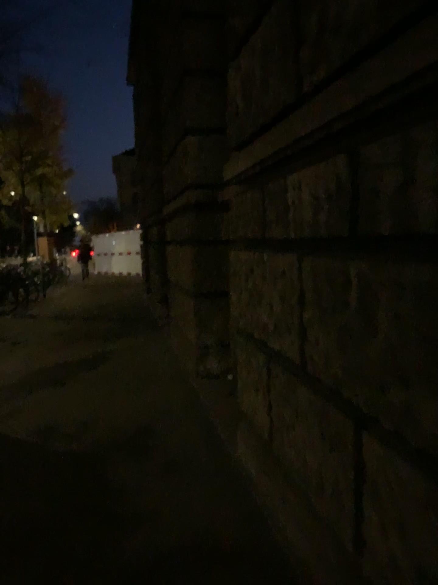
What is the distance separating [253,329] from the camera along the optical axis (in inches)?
103

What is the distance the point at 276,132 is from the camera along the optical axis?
6.15 feet

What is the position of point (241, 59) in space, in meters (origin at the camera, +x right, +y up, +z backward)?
(0.12, 1.16, -2.52)

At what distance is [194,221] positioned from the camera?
4.63 m

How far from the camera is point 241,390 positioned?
2.85m

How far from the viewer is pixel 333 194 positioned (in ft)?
5.18

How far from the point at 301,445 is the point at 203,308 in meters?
2.88

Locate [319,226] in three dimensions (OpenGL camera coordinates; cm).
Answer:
(35, 21, -171)

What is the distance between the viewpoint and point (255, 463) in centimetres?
267

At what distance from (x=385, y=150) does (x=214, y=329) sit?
3.66m

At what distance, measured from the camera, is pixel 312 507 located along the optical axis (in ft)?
6.27

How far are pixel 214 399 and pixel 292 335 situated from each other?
2.14 m

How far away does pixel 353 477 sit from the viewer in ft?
5.01

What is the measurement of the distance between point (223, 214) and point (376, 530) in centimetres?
325

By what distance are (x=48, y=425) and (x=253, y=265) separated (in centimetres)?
217

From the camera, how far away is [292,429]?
208 centimetres

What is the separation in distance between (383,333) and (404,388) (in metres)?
0.16

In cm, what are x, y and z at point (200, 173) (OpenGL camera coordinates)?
(-16, 103, -451)
